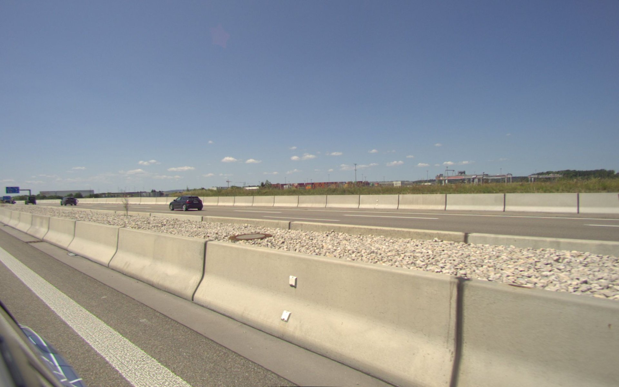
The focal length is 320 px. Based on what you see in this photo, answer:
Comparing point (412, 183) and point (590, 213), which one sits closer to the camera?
point (590, 213)

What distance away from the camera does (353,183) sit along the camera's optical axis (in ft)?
106

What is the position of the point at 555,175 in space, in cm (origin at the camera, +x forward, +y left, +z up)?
(2181, -1705, 112)

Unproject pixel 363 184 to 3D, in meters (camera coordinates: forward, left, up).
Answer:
(31.63, -5.76, 0.72)

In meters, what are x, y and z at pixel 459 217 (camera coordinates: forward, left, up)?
(17.48, -8.42, -1.32)

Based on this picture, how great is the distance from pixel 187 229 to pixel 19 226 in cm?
1387

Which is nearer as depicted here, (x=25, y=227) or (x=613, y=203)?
(x=25, y=227)

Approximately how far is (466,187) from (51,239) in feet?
83.5

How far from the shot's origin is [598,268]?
2890 millimetres

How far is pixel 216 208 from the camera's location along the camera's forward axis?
29.0 metres

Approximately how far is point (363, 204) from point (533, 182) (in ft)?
39.1

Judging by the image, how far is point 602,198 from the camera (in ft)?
55.9

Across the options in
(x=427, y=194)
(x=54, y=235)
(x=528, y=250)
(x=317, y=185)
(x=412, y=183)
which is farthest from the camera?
(x=317, y=185)

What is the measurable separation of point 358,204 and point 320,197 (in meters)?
4.17

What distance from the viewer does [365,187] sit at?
31406 millimetres

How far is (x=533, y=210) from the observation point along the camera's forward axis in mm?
18909

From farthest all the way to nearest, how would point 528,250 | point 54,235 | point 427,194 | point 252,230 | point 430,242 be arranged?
point 427,194
point 54,235
point 252,230
point 430,242
point 528,250

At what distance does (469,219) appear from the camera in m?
16.0

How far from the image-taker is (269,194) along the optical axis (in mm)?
39626

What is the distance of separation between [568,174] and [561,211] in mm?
4806

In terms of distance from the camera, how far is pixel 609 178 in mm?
20042

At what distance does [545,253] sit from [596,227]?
454 inches

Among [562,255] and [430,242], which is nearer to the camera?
[562,255]
